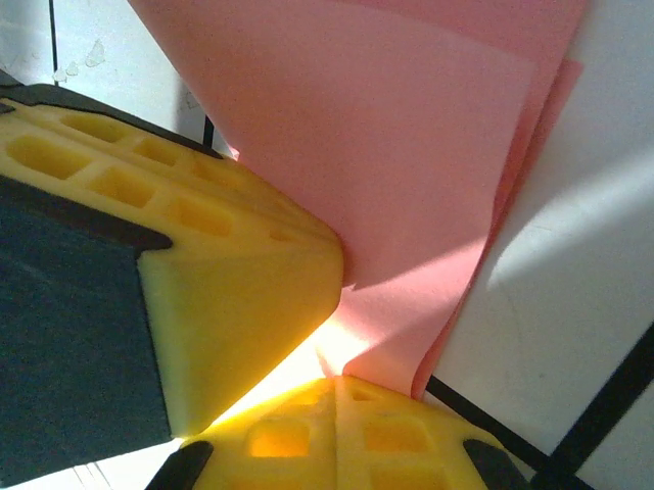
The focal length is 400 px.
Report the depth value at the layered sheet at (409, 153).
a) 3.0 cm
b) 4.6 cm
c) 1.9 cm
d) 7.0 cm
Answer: d
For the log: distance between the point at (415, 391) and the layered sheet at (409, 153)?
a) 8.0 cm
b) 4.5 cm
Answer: b
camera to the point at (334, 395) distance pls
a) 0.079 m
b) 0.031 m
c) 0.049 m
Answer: a
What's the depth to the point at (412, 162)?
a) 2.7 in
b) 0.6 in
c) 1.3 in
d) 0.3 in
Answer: a
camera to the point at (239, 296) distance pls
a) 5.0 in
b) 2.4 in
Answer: b
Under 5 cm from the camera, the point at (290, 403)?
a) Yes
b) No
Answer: b
